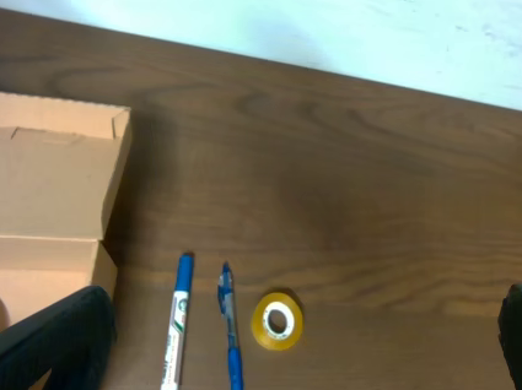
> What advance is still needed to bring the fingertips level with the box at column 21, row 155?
282mm.
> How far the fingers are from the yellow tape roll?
351mm.
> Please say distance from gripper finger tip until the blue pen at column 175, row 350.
352mm.
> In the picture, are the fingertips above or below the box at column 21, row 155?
Below.
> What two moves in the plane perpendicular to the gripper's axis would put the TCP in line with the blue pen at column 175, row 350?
Left by 128mm, down by 251mm.
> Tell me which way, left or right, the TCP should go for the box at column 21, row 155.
Left.
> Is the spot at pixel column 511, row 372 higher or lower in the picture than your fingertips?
Lower.
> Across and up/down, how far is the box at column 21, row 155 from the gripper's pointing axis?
Left by 276mm, down by 73mm.
